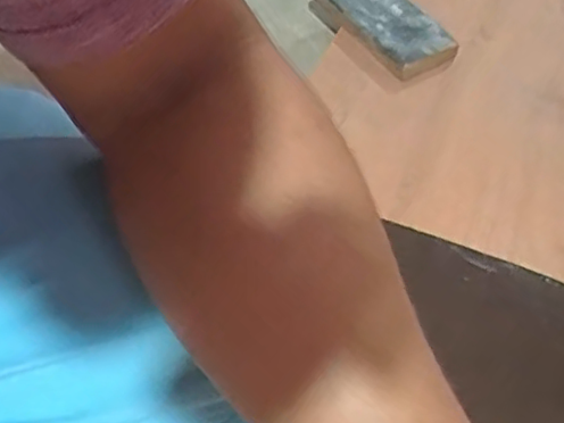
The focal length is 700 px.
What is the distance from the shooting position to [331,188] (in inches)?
10.21

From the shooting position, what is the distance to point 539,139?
0.748 m

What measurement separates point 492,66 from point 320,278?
67.2 cm

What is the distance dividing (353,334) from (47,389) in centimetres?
15.0

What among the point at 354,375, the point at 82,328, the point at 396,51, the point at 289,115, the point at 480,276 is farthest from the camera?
the point at 396,51

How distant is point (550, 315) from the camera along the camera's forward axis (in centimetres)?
62.1

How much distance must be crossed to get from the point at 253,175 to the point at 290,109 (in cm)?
3.4

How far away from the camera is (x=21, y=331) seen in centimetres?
31.2

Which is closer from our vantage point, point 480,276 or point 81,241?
point 81,241

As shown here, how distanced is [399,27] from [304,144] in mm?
619

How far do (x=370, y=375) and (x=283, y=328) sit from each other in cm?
3.3

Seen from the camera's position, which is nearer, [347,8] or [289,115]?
[289,115]

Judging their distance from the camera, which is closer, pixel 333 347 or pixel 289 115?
pixel 333 347

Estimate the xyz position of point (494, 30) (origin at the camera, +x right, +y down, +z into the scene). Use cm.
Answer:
(26.6, -22.7, 86.6)

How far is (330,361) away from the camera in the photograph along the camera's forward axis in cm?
23.7

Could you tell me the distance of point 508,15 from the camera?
0.879m

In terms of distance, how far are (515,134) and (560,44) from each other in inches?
6.83

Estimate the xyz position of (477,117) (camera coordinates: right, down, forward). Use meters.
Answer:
(0.226, -0.109, 0.803)

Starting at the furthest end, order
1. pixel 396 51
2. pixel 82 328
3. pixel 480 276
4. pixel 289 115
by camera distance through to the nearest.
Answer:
pixel 396 51
pixel 480 276
pixel 82 328
pixel 289 115

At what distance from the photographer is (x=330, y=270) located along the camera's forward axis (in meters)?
0.247

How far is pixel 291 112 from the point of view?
269mm

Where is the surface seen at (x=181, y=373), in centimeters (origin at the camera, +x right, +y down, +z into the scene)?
(-4.2, 6.8, 29.9)

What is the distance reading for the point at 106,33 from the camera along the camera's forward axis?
0.822 feet
